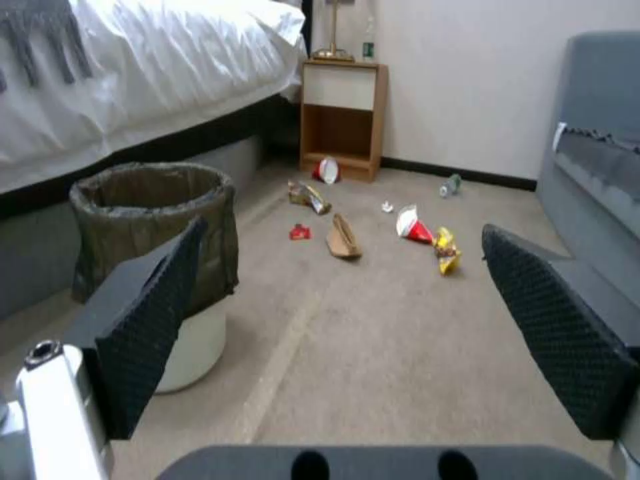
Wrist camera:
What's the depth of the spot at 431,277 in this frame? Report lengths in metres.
About 0.927 m
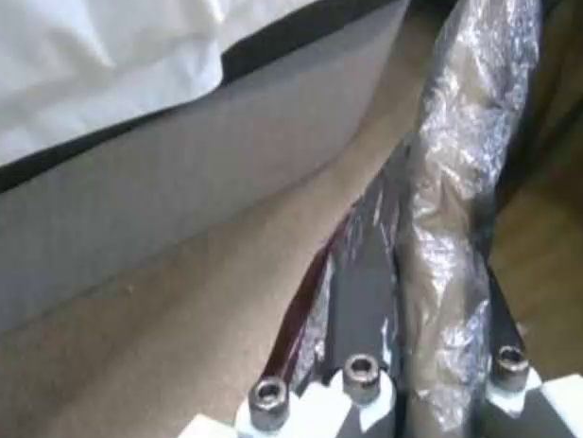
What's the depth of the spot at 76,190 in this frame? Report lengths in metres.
About 0.423 m
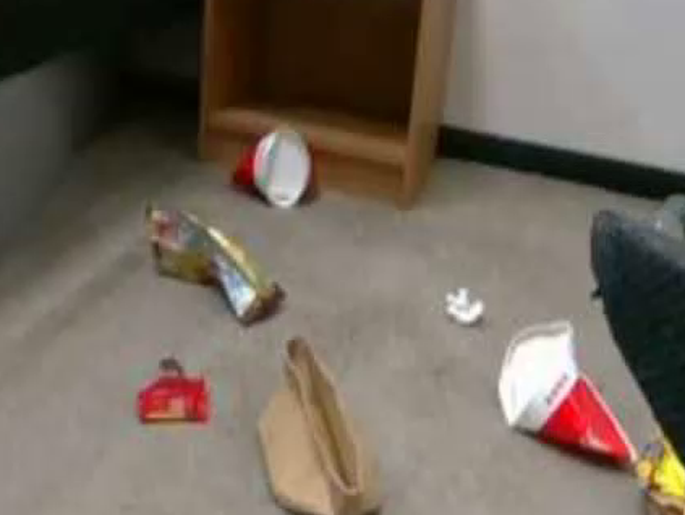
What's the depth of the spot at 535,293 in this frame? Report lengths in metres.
About 1.127 m
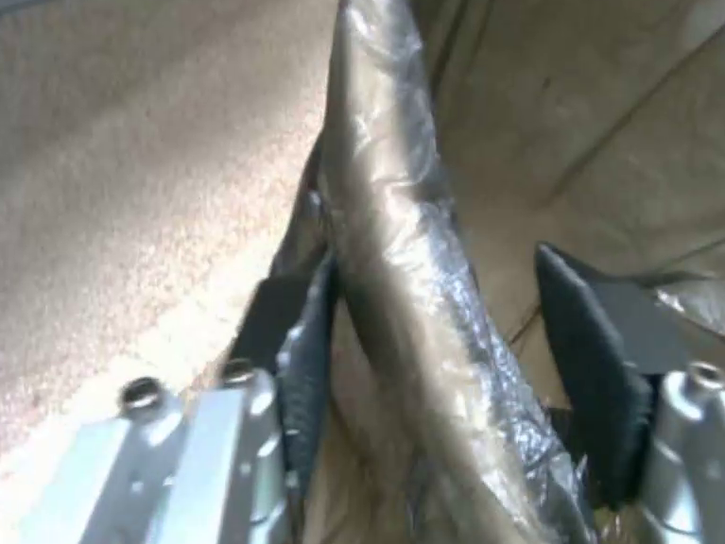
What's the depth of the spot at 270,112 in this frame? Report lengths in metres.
About 0.382 m
